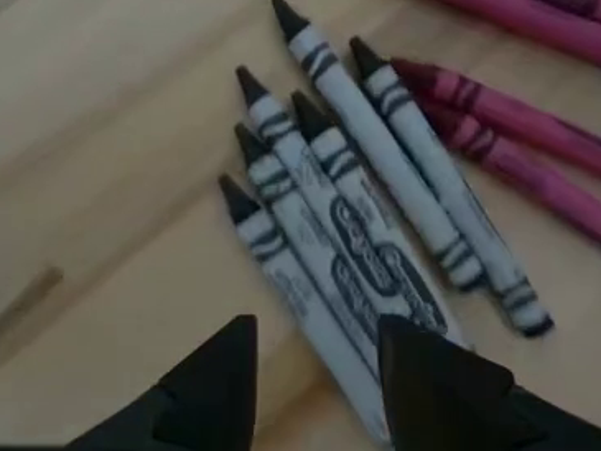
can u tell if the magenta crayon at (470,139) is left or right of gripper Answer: right
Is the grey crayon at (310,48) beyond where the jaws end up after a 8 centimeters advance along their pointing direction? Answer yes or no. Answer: no
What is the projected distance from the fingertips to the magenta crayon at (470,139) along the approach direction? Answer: 49 millimeters
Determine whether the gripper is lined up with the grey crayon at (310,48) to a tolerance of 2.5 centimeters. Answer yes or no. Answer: no
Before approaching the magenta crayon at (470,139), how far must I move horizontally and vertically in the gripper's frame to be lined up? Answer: right by 41 millimeters and up by 35 millimeters
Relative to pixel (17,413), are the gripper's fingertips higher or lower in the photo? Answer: higher
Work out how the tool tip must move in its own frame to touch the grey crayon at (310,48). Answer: left by 2 millimeters, up by 58 millimeters and forward by 53 millimeters
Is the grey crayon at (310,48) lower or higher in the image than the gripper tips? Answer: higher
